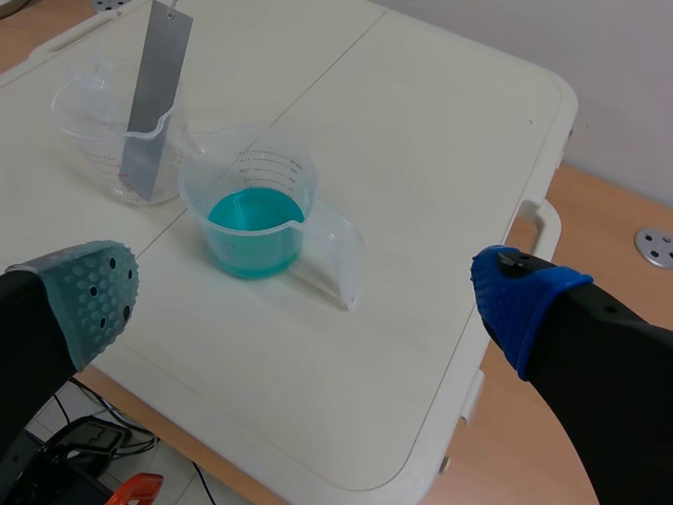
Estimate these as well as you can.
Comparing the surface at (312, 80) with the surface at (346, 304), the nearer to the camera is the surface at (346, 304).
In camera coordinates, the surface at (346, 23) has a depth of 21.0 inches.
The depth at the surface at (77, 307) is 3.5 inches.
